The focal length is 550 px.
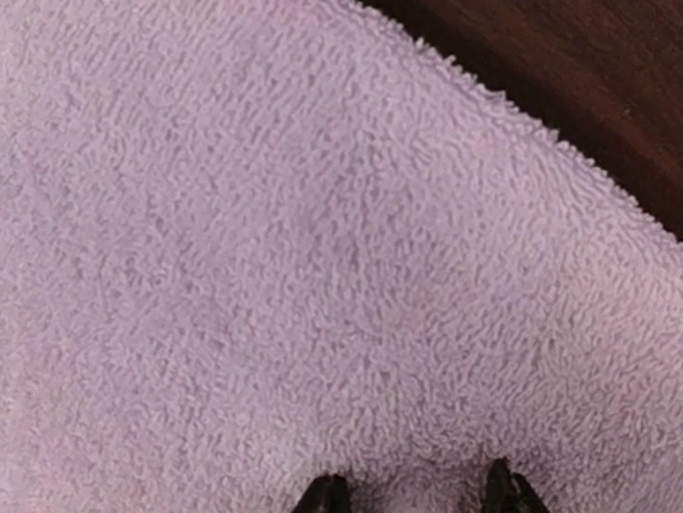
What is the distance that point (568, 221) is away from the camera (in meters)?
0.09

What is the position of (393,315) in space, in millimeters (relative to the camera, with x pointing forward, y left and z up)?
(93, -9, -10)

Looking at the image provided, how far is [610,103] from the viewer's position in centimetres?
9.1

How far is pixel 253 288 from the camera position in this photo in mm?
94

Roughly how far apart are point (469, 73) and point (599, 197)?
3.2 cm

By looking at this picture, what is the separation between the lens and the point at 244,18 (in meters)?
0.09

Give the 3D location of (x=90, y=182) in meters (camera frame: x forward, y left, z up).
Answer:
(0.094, 0.047, 0.013)

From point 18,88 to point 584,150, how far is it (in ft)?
0.36

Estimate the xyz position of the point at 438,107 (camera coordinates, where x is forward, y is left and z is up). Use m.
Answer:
(0.089, -0.016, 0.025)

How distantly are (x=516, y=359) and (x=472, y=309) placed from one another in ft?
0.04

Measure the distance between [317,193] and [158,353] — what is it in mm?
41

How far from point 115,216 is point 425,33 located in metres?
0.07

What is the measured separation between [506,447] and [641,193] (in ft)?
0.18

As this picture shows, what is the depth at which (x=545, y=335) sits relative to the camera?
0.09 metres

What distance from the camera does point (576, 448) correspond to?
0.09m

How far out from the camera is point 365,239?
92 millimetres

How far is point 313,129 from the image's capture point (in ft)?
0.30

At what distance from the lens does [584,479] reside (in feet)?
0.31
